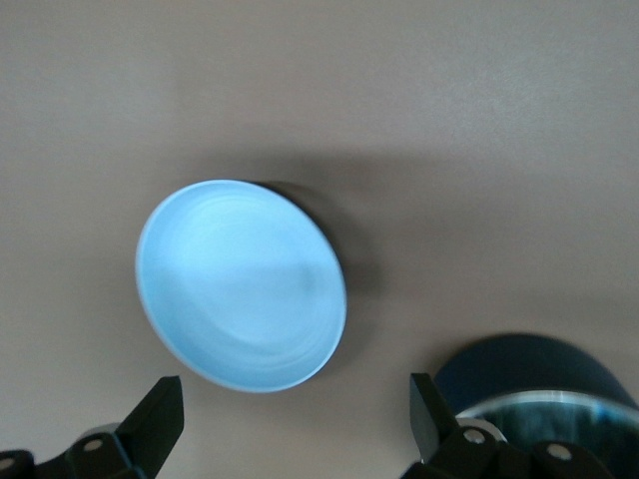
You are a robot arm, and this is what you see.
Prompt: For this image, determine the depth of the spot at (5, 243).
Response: Estimated at 0.428 m.

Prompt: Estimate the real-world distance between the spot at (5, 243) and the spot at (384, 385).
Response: roughly 0.438 m

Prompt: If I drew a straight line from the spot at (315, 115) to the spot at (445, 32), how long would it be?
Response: Roughly 0.110 m in a straight line.

